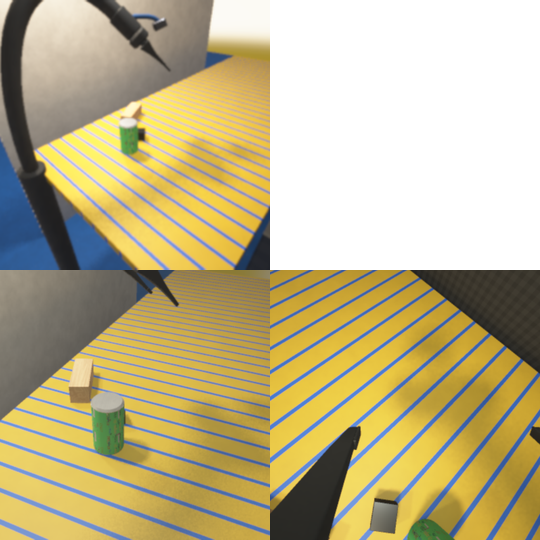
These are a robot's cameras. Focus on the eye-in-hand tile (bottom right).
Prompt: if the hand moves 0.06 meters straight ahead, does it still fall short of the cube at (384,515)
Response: yes

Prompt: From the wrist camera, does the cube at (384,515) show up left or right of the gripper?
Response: left

